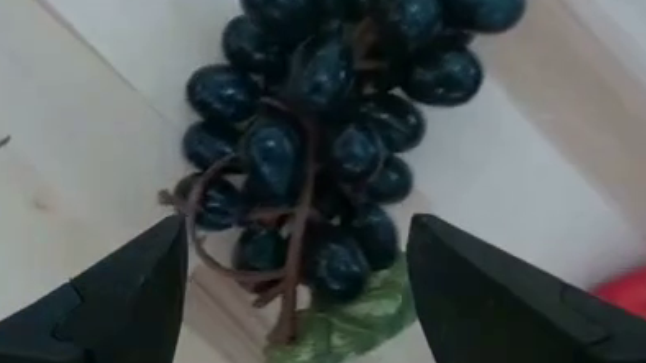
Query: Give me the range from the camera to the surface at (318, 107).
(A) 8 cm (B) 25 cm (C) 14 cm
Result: (C) 14 cm
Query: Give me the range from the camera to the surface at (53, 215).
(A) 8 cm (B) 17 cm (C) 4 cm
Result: (B) 17 cm
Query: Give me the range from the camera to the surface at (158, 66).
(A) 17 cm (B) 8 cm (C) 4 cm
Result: (A) 17 cm
